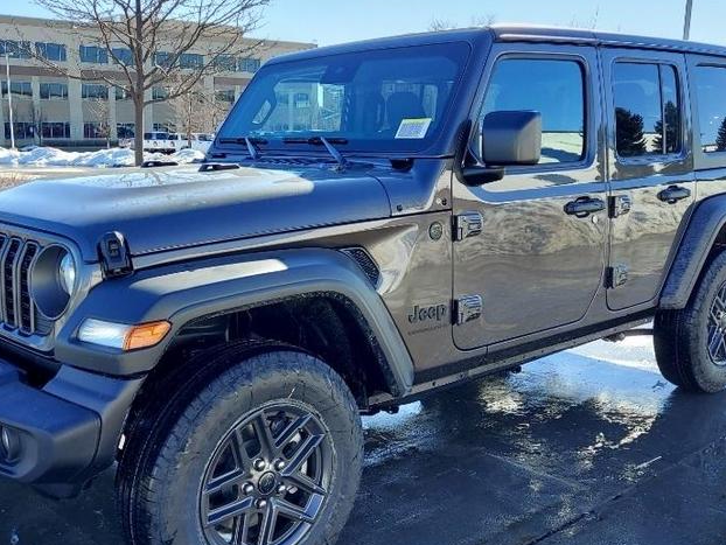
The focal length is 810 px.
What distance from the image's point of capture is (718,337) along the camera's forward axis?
16.8 feet

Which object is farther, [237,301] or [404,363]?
[404,363]

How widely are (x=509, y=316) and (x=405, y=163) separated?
863 mm

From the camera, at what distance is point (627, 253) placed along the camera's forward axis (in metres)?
4.23

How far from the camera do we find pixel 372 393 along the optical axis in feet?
10.6

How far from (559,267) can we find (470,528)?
49.4 inches

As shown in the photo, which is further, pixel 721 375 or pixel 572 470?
pixel 721 375

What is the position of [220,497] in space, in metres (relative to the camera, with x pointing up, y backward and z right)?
(-0.78, -2.77, -0.50)

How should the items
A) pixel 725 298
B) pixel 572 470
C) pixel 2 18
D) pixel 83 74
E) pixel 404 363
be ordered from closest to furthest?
pixel 404 363 < pixel 572 470 < pixel 725 298 < pixel 83 74 < pixel 2 18

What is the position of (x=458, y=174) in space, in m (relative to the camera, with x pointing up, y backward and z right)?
(0.39, -3.28, 0.38)

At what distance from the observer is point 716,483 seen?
3920 millimetres

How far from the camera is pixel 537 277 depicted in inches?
146

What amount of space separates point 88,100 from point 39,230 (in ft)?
234

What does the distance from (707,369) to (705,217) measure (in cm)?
98

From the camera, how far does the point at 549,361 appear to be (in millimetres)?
5984

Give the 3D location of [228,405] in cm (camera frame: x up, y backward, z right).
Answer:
(-42, -253, -43)

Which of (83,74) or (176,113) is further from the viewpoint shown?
(176,113)

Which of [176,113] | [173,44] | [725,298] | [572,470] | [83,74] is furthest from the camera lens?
[176,113]

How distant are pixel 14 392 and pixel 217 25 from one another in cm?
861

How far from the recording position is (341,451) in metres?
2.92

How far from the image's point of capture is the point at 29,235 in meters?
2.69

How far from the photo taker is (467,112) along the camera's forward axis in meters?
3.34

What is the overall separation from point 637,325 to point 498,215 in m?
1.70
